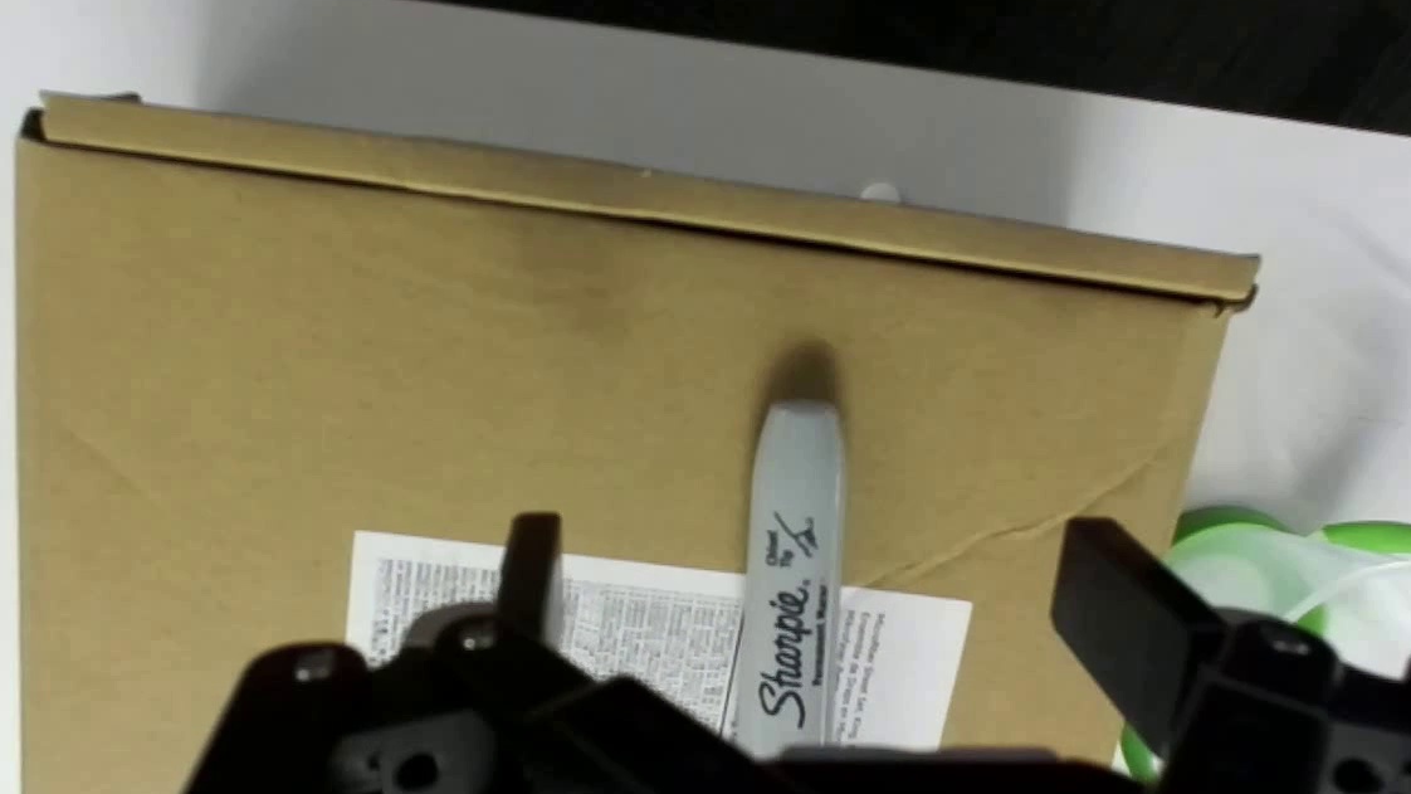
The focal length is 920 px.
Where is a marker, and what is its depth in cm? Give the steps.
Position in the image: (799, 472)
Edges: (746, 576), (840, 582)
Span in the image = sqrt((840 - 746)^2 + (582 - 576)^2) = 94 px
True span ≈ 1.9 cm
Distance from the camera = focal length * true span / span in the image = 920 * 1.9 / 94 = 18.6 cm
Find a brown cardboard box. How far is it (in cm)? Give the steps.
Position in the image: (390, 334)
Edges: (22, 499), (1177, 499)
Span in the image = 1177 - 22 = 1155 px
True span ≈ 24.7 cm
Distance from the camera = focal length * true span / span in the image = 920 * 24.7 / 1155 = 19.7 cm
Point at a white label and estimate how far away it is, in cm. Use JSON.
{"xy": [653, 614], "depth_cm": 20.4}
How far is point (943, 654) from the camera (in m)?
0.211
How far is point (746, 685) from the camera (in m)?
0.198
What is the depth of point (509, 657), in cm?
11.0
